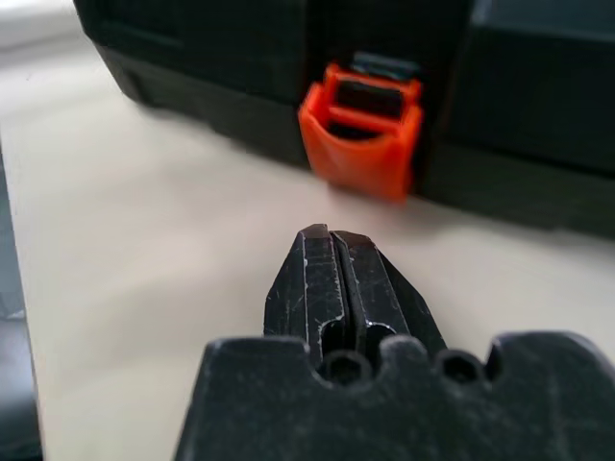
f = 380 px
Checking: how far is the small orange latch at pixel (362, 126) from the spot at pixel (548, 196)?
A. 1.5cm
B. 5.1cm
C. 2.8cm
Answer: B
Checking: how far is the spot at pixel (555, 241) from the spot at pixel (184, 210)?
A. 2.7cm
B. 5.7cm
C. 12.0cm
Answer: C
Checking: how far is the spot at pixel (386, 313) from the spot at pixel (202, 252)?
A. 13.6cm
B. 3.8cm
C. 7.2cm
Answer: C
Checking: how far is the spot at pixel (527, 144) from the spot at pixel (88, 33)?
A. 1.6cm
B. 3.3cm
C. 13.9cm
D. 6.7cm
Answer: C
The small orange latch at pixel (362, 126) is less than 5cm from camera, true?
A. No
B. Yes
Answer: A
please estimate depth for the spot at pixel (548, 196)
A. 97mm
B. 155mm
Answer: A
